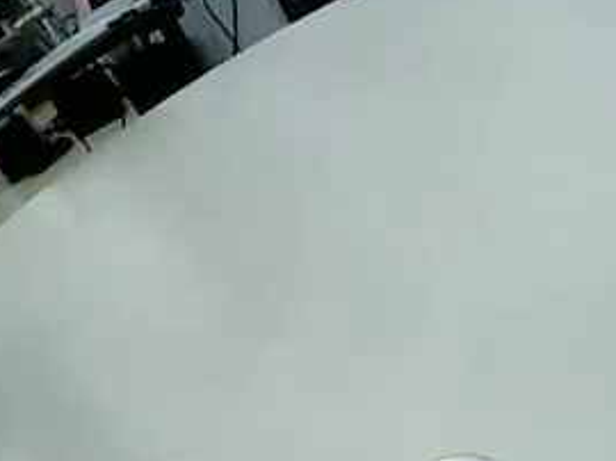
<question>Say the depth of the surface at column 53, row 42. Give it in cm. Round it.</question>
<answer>Approx. 364 centimetres</answer>
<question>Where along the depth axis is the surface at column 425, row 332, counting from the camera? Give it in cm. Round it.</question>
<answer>Approx. 17 centimetres</answer>
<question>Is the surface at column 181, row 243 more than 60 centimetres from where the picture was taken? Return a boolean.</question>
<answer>False</answer>
